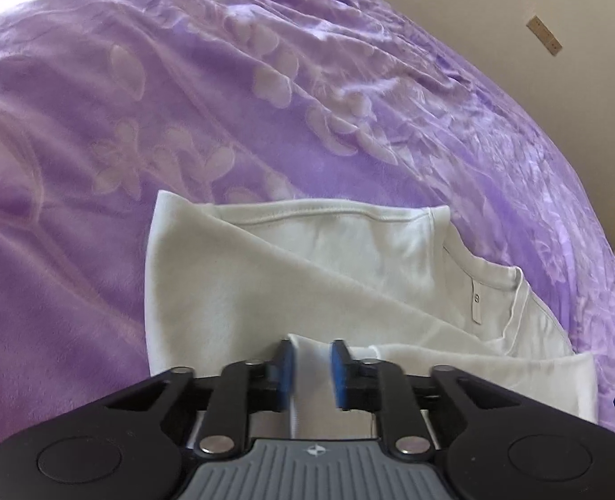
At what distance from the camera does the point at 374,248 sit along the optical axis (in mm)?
228

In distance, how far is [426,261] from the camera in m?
0.246

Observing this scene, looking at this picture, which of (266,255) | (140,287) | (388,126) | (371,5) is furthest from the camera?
(371,5)

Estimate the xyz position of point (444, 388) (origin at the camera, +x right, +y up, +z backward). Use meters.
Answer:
(0.037, -0.037, -0.079)

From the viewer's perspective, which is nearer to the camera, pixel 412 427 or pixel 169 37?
pixel 412 427

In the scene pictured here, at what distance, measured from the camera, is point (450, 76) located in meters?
0.681

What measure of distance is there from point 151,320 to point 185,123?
127 millimetres

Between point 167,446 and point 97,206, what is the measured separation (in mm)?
129

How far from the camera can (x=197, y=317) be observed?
0.471 feet

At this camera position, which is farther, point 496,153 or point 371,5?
point 371,5

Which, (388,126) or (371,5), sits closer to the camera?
(388,126)

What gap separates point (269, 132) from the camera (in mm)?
229

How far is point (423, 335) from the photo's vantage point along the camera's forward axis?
21.2cm

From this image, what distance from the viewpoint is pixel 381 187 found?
0.859ft

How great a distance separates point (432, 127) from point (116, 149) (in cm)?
36.6

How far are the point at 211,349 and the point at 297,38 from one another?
0.992ft

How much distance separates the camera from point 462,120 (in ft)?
1.658

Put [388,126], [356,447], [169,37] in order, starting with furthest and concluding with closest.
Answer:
[388,126], [169,37], [356,447]

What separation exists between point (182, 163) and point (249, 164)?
46 millimetres

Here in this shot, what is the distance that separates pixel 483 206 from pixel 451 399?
0.344m

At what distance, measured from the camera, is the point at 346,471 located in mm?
51

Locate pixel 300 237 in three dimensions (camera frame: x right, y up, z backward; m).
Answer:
(-0.004, 0.007, -0.205)

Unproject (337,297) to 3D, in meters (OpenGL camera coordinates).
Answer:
(0.017, -0.027, -0.188)
